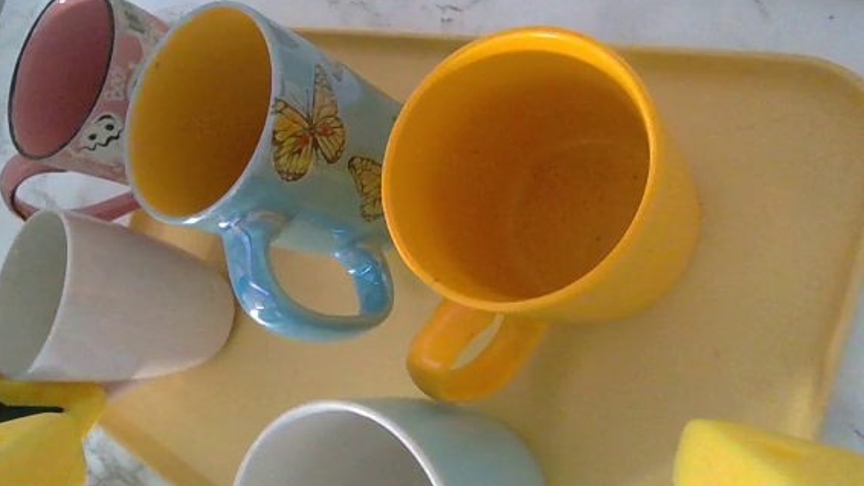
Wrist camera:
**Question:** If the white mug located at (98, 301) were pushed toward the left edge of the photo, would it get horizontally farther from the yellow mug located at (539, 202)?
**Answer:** Yes.

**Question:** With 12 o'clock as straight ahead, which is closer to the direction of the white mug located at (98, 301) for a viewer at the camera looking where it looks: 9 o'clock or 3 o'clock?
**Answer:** 9 o'clock.

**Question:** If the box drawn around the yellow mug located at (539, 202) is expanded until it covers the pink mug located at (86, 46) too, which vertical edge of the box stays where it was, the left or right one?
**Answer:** Right.

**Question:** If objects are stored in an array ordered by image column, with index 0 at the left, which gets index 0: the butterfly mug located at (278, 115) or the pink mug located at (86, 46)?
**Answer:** The pink mug.

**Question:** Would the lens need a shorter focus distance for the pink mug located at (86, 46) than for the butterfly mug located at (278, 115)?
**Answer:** No.

